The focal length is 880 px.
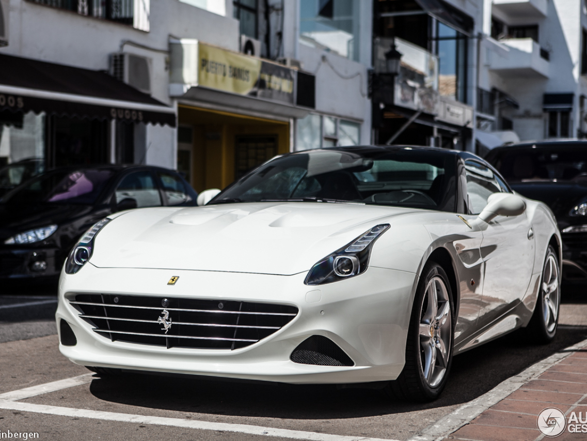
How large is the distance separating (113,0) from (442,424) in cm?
1329

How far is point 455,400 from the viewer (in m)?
4.26

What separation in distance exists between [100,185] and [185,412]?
6187mm

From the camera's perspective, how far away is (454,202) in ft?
16.1

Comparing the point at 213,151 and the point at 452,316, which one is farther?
the point at 213,151

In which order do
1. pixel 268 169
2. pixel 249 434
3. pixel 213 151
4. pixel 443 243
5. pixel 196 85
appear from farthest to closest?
pixel 213 151, pixel 196 85, pixel 268 169, pixel 443 243, pixel 249 434

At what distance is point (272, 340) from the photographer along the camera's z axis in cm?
375

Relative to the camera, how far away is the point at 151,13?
1585 centimetres

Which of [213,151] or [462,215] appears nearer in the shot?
[462,215]

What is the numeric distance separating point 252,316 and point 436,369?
1.09 metres

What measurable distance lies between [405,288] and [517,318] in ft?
6.10

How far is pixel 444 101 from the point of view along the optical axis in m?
28.3

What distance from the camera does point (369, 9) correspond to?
2445cm

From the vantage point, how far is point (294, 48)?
20189mm

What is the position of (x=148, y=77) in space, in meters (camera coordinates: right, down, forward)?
(-2.57, -2.54, 15.59)

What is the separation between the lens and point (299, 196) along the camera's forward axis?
16.7ft

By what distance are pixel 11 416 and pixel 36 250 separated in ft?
16.9

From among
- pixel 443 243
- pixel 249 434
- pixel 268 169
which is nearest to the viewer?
pixel 249 434

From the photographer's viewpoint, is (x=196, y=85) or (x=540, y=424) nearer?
(x=540, y=424)

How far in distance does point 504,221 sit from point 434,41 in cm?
2516

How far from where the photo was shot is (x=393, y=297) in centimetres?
389

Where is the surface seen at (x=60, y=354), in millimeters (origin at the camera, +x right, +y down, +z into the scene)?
(-1461, 839, 5494)

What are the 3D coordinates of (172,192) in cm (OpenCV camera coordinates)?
(-147, -34, 1065)
